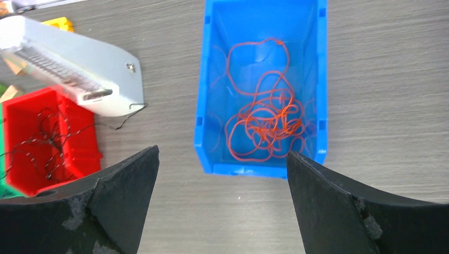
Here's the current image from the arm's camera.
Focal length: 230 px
What's the remaining forward stroke to the blue bin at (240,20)? Tell me briefly.
Answer:
Approx. 25.2 centimeters.
Check: the blue bin lies to the left of the end effector? Yes or no?
Answer:
No
